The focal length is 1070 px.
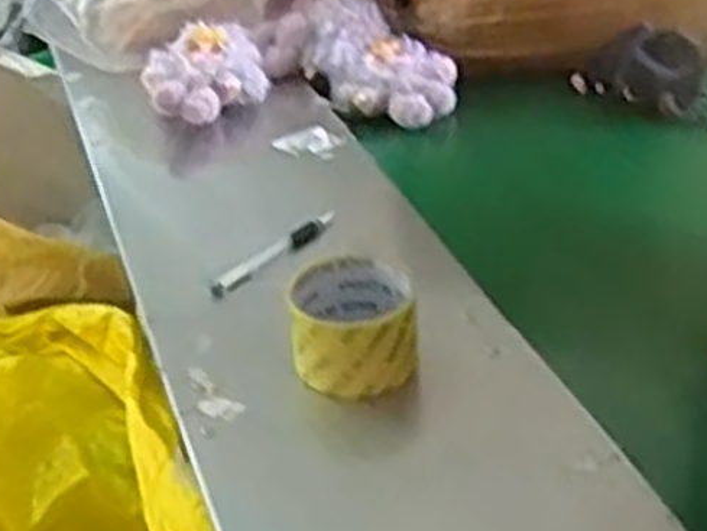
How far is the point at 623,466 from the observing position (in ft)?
2.04

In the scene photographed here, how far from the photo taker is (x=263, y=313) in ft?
2.63

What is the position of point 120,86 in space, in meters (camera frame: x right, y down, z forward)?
(-0.260, -0.200, 1.190)

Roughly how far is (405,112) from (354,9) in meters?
0.14

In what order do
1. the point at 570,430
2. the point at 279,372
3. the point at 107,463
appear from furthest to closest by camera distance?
the point at 107,463
the point at 279,372
the point at 570,430

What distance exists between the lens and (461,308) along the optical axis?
0.77m

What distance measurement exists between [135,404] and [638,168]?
0.53 metres

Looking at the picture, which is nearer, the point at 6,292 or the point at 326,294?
the point at 326,294

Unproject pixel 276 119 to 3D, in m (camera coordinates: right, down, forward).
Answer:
(-0.078, -0.147, 1.090)

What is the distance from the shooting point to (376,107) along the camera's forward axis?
3.501 ft

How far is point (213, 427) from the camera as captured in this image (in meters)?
0.68

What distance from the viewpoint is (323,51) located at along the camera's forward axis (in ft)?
3.59

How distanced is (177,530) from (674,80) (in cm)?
62.5

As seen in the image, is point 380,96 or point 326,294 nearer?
point 326,294

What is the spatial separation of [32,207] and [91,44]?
0.51 m

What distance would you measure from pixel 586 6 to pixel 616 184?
19.2 cm

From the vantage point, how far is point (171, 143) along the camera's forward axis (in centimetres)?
107.5

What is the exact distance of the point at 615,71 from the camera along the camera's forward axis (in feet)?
3.47

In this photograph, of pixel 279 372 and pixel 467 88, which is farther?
pixel 467 88

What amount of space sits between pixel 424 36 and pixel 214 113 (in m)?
0.25

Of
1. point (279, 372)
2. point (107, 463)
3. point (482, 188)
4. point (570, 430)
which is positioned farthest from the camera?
point (482, 188)

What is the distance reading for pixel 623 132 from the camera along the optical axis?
3.505ft

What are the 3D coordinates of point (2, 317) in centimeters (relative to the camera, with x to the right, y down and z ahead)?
(-36.9, 5.4, 109.6)
